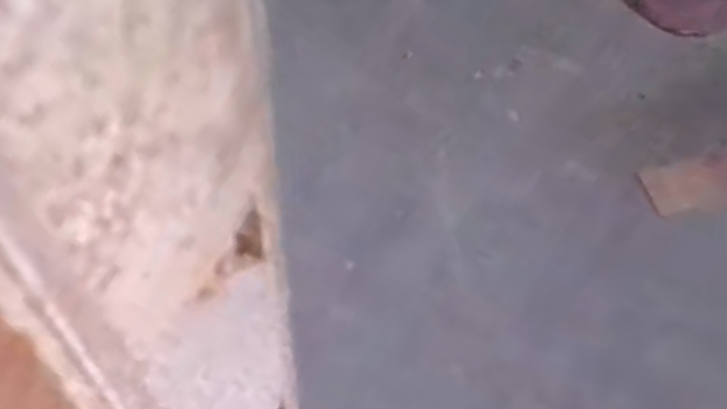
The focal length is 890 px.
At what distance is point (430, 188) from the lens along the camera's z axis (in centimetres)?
66.1

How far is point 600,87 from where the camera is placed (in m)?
0.718

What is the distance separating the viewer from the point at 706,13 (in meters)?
0.753

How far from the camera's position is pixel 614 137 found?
2.252ft

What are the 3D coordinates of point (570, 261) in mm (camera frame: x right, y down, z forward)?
(145, 40, 631)

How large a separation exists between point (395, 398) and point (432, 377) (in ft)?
0.092

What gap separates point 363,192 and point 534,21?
0.232 m

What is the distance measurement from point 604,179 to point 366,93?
0.191m

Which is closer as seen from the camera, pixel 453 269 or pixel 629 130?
pixel 453 269

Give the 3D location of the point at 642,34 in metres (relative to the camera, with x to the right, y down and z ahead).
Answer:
(0.231, -0.141, 0.752)

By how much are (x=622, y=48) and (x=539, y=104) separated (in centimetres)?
9.8

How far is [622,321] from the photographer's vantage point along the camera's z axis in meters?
0.612

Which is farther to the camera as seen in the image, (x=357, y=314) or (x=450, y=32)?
(x=450, y=32)

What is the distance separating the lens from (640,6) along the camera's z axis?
0.766 m

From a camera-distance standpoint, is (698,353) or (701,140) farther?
(701,140)

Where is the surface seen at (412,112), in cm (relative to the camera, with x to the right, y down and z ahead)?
(3.8, -7.1, 69.3)

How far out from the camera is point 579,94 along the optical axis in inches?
28.05

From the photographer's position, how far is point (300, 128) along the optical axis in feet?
2.181

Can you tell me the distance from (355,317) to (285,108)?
16.8 centimetres

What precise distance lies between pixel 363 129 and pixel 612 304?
22.1cm

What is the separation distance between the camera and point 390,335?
60.0 centimetres
